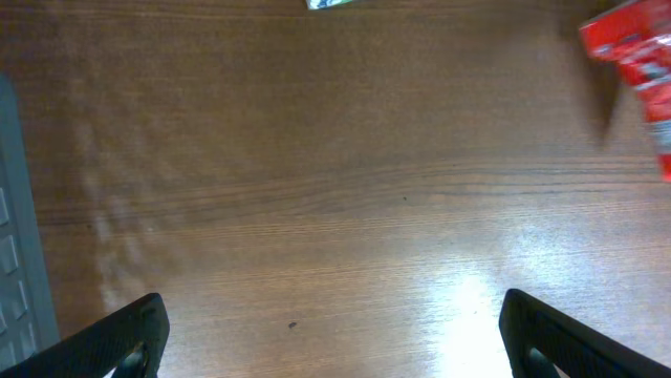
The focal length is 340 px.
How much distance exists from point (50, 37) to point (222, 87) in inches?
5.31

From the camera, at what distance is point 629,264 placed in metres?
0.38

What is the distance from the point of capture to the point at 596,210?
356mm

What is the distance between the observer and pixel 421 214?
335mm

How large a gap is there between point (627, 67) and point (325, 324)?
0.37 meters

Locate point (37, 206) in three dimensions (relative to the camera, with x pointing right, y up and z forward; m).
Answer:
(-0.259, -0.014, 0.292)

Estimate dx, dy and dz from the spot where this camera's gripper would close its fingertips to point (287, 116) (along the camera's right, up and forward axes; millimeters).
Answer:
(-42, 98, 204)

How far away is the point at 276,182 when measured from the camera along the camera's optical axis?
0.31 m

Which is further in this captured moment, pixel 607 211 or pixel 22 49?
pixel 607 211

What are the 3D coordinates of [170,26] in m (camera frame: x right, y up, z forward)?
(-0.135, 0.132, 0.274)

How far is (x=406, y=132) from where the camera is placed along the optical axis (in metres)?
0.32

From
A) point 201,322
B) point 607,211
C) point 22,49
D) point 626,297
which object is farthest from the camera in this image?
point 626,297

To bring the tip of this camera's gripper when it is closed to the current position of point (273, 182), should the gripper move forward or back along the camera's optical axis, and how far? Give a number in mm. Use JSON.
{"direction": "forward", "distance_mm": 216}

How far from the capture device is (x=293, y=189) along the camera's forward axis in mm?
314

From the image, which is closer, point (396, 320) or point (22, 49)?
point (22, 49)

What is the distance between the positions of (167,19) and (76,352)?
282mm

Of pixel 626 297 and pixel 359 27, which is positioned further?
pixel 626 297

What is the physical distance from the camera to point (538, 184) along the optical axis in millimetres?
342

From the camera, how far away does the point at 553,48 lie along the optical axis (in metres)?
0.31

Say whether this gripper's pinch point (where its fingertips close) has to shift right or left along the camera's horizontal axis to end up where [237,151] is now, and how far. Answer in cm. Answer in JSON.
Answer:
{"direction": "left", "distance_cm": 8.7}

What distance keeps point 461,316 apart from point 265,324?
0.684ft

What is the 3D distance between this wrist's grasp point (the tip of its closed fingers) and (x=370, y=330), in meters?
0.29

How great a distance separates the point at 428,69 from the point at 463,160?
0.300 feet

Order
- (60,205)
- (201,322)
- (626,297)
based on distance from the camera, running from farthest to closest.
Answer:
(626,297), (201,322), (60,205)

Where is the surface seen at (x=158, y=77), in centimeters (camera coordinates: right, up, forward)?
(-14.8, 9.3, 28.1)

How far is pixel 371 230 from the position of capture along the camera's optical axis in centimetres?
33.2

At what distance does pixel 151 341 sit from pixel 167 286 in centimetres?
26.5
